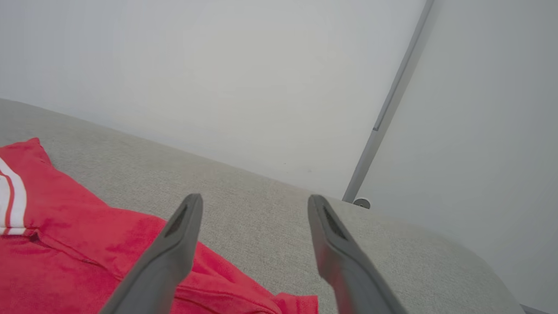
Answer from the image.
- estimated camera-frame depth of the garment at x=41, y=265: 20.1 centimetres
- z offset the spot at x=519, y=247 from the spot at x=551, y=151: 9.5 centimetres
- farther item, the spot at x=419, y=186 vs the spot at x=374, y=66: The spot at x=419, y=186
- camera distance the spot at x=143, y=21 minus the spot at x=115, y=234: 36.0 centimetres
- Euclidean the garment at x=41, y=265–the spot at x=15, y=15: 81.5 centimetres
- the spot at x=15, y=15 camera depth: 62.1 centimetres
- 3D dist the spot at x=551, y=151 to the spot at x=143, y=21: 93.1 centimetres
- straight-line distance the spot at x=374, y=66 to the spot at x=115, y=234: 54.5 centimetres
